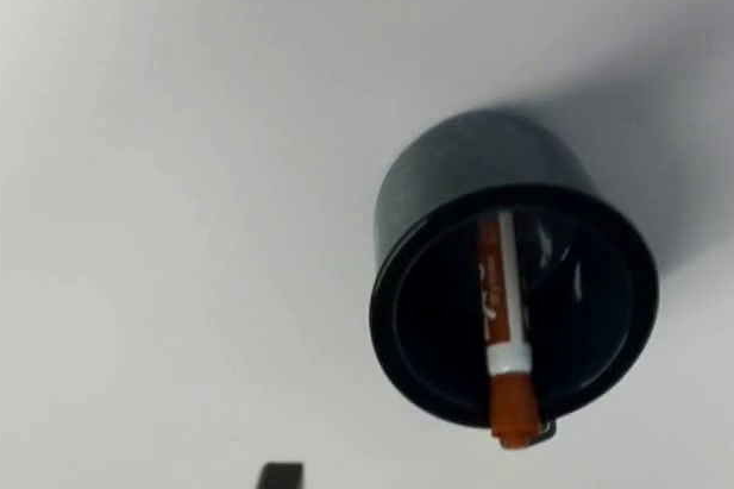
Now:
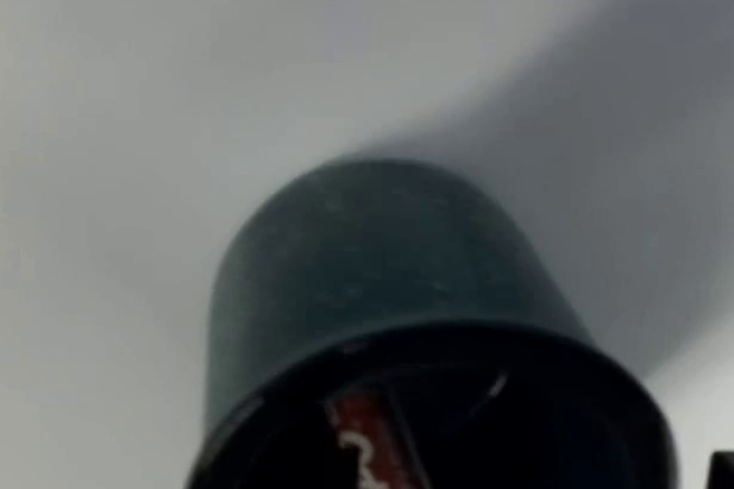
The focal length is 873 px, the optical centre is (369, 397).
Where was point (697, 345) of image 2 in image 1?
[687, 258]
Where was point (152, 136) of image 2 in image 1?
[350, 81]
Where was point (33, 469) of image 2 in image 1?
[234, 301]
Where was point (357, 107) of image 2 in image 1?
[476, 73]
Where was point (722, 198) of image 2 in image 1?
[708, 154]
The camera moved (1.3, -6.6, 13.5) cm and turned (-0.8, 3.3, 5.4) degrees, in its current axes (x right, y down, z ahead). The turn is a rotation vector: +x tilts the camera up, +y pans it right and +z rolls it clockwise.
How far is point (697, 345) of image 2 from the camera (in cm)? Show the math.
Match in image 1: (687, 258)
Lens distortion: small
Without the rotation = (687, 258) rotated by (0.8, -3.3, -5.4) degrees = (617, 222)
Parallax in y = 222 − 345 = -123 px
Pixels from centre = 222 − 397 = -175 px
Depth = (focal length × move down − pixels from centre × move ahead) / parallax = (873 × (-6.6) − (-175) × 13.5) / (-123) = (-5761.8 − (-2362.5)) / (-123) = -3399.3 / (-123) = 27.6 cm
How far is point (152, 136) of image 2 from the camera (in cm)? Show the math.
Match in image 1: (350, 81)
Lens distortion: small
Without the rotation = (350, 81) rotated by (0.8, -3.3, -5.4) degrees = (269, 71)
Parallax in x = 269 − 152 = 117 px
Pixels from centre = 269 − 369 = -100 px
Depth = (focal length × move right − pixels from centre × move ahead) / parallax = (873 × 1.3 − (-100) × 13.5) / 117 = (1134.9 − (-1350)) / 117 = 2484.9 / 117 = 21.2 cm
